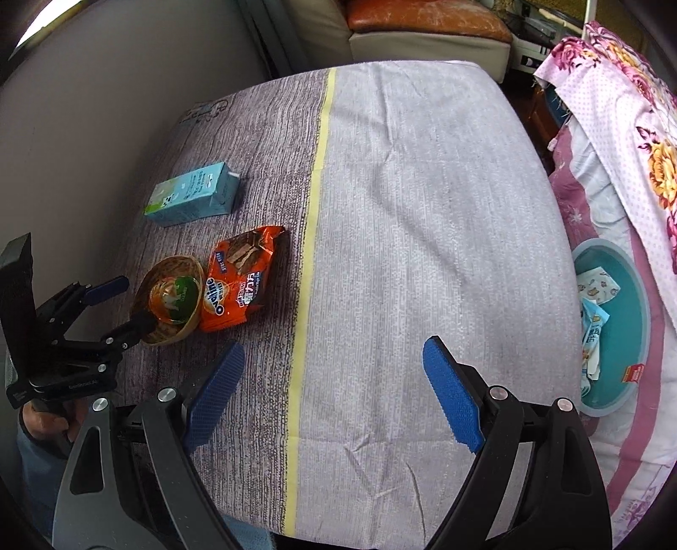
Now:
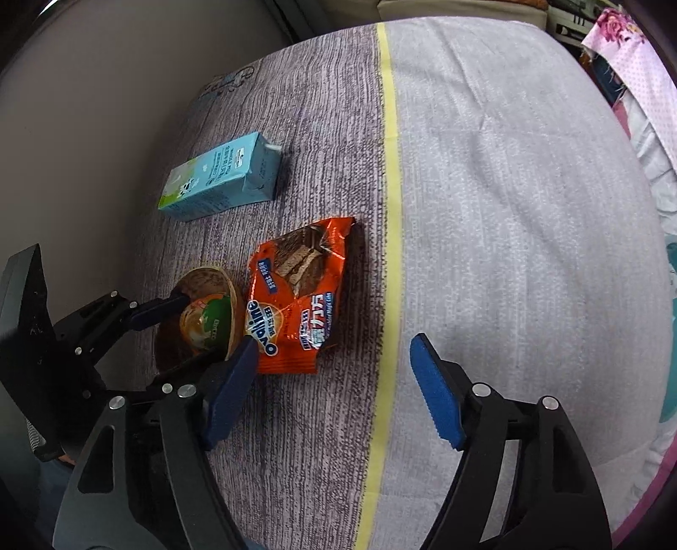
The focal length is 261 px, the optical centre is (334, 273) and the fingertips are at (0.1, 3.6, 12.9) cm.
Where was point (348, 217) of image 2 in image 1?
[279, 226]
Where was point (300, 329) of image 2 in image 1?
[238, 294]
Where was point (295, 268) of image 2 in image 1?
[240, 258]
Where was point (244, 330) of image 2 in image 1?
[204, 297]
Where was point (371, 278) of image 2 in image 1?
[292, 268]
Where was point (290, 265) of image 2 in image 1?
[237, 256]
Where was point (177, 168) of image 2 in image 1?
[161, 183]
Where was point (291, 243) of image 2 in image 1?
[239, 242]
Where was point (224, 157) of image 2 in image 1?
[198, 179]
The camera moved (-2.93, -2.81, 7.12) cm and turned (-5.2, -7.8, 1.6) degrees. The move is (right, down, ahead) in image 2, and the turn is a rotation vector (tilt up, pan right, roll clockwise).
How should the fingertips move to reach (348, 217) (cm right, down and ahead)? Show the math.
In image 1: (279, 226)
Lens distortion: too large to triangulate
Depth ≈ 16.2 cm
Right of the camera = (x - centre x) · depth / focal length = (348 - 334) · 16.2 / 261 = 0.9 cm
Down from the camera = (y - centre y) · depth / focal length = (217 - 273) · 16.2 / 261 = -3.5 cm
From the fingertips = (right, down, depth) - fingertips = (0.9, -3.5, 16.2) - (0.1, 3.6, 12.9) = (0.8, -7.1, 3.3) cm
Between the fingers? no
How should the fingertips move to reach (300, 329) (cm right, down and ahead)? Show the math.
In image 1: (238, 294)
Lens distortion: small
Without the rotation = (238, 294) rotated by (5.2, 7.8, -1.6) degrees = (277, 272)
Parallax in y = 272 - 329 = -57 px
Pixels from centre = 272 - 273 = -1 px
Depth = (focal length · move down - pixels from centre · move ahead) / parallax = (261 · (-2.81) - (-1) · 7.12) / (-57) = (-733.41 - (-7.12)) / (-57) = -726.29 / (-57) = 12.7 cm
Right of the camera = (x - centre x) · depth / focal length = (300 - 334) · 12.7 / 261 = -1.7 cm
Down from the camera = (y - centre y) · depth / focal length = (329 - 273) · 12.7 / 261 = 2.7 cm
From the fingertips = (right, down, depth) - fingertips = (-1.7, 2.7, 12.7) - (0.1, 3.6, 12.9) = (-1.8, -0.9, -0.2) cm
Between the fingers? yes
